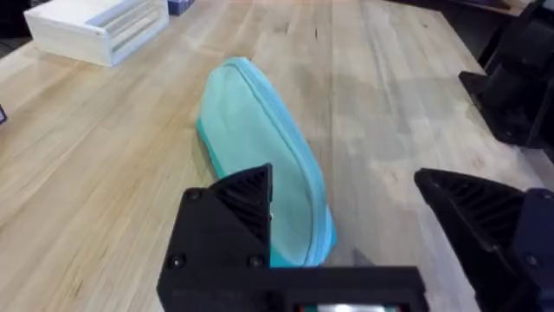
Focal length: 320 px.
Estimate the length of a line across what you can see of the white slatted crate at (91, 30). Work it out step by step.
Actual size ~ 19.1 cm
Edge pixels: (31, 32), (157, 32)
Apparent size = 157 - 31 = 126 px
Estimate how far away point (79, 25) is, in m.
0.412
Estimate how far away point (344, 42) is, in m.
0.706
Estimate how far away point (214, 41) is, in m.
0.608
